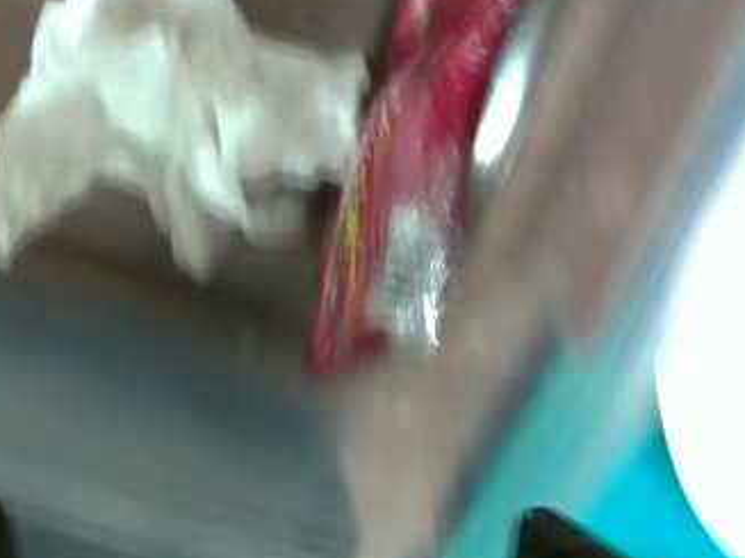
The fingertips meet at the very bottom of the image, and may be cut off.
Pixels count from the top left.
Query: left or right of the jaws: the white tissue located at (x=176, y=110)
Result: left
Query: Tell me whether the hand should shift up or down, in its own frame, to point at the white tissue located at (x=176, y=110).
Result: up
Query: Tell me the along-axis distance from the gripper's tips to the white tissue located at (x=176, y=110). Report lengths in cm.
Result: 10.0 centimeters
